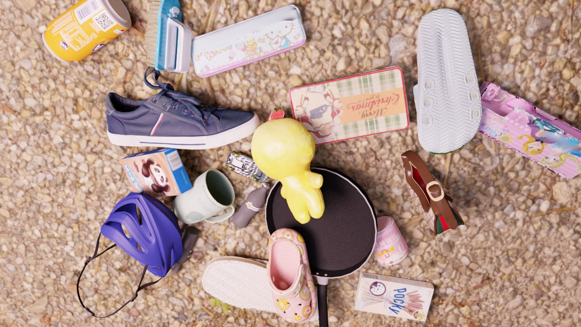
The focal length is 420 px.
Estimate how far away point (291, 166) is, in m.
0.69
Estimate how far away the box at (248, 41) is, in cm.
74.6
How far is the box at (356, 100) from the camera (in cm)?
75.6
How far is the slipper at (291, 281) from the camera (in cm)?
80.2
